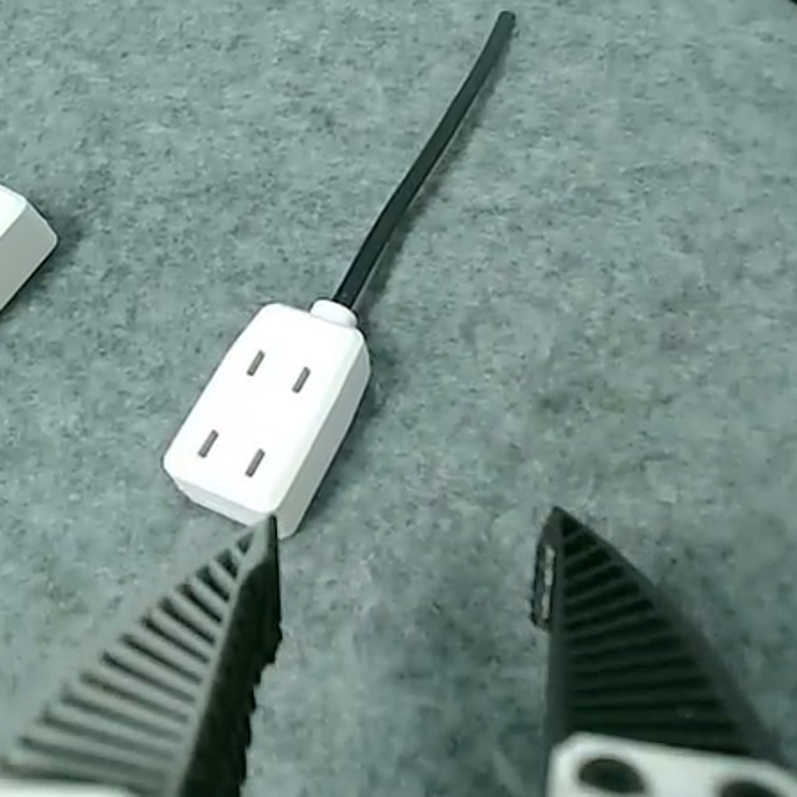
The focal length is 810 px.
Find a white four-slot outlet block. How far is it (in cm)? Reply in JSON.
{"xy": [270, 416], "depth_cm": 17.0}
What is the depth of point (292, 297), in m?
0.20
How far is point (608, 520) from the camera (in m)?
0.18
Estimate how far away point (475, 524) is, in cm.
17.8
